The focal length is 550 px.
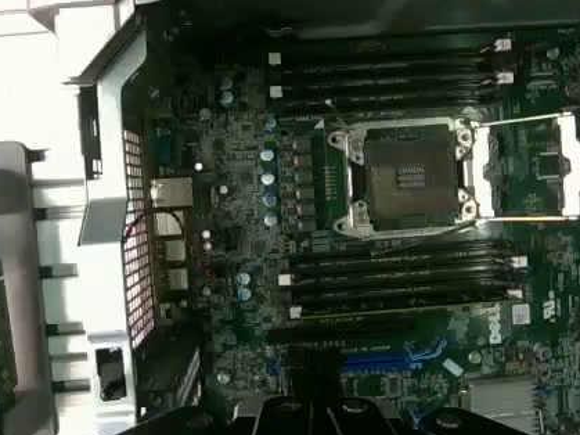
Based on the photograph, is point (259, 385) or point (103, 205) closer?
point (103, 205)

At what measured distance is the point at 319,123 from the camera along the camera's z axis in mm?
354

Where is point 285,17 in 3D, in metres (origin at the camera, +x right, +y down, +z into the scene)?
(-0.002, -0.112, 0.302)

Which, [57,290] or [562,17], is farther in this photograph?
[57,290]

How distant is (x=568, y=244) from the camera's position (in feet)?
1.194

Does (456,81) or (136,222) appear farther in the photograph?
(456,81)

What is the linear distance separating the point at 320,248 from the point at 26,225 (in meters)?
0.199

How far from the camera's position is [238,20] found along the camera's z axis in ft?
0.981

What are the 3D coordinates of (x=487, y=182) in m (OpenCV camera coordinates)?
(0.125, -0.022, 0.347)

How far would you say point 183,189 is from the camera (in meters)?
0.325

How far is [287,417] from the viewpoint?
4.19 inches

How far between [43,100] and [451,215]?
0.934ft

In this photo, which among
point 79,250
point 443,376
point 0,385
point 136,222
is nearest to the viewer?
point 79,250

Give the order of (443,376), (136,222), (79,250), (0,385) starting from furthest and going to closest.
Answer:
(443,376) > (0,385) > (136,222) > (79,250)

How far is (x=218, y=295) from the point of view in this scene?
1.174 feet

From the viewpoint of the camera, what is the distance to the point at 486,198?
0.348 metres

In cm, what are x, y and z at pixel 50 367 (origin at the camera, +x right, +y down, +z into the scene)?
(-16.5, 10.4, 37.4)

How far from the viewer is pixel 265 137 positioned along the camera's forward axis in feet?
1.161

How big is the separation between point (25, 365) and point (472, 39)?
0.369m

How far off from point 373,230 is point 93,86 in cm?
20.4

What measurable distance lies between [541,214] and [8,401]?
0.365 metres

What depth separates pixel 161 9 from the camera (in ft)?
0.738

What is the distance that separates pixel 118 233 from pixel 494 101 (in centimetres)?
26.2
